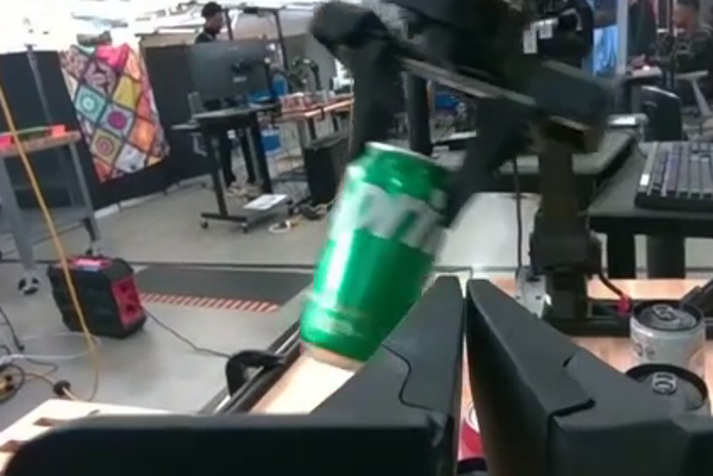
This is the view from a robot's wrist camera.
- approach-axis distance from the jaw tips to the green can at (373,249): 16.6 centimeters.
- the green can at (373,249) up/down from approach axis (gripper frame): Down 6.5 centimeters.
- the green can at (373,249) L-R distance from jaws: Left 3.1 centimeters.
